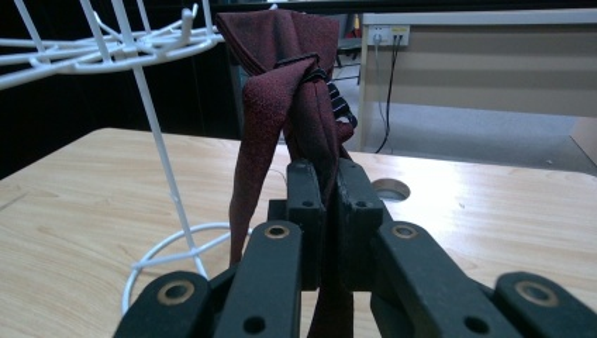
Query: Which one is closer to the lens, the point at <158, 204> or the point at <211, 78>, in this image?
Result: the point at <158, 204>
Query: the depth at the point at <96, 255>? Answer in centimeters. Round it.
Result: 31 cm
Query: camera to the point at <385, 90> distance pls
Answer in centimeters. Round it.
Result: 146 cm
